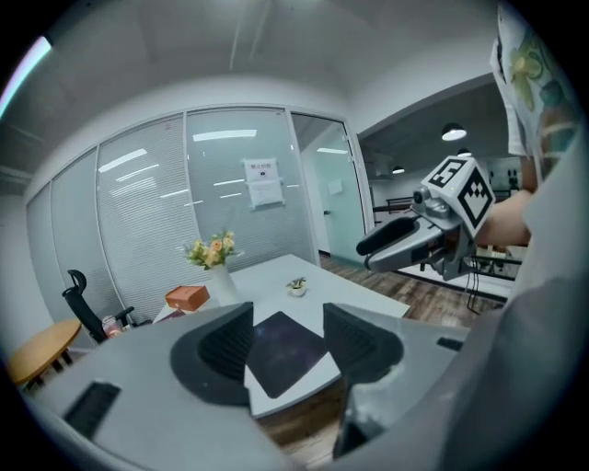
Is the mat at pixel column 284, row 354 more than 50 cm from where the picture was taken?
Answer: No.
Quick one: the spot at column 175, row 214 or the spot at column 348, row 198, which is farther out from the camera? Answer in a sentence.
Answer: The spot at column 348, row 198 is the farther one.
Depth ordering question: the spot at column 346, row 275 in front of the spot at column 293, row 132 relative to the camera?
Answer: No.
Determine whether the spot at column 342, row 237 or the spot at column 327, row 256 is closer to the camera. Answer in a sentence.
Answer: The spot at column 342, row 237 is in front.
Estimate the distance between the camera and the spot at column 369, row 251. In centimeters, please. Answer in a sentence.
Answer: It's about 20 cm away.
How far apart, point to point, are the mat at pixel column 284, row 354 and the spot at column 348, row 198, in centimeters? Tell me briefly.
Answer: approx 218 cm
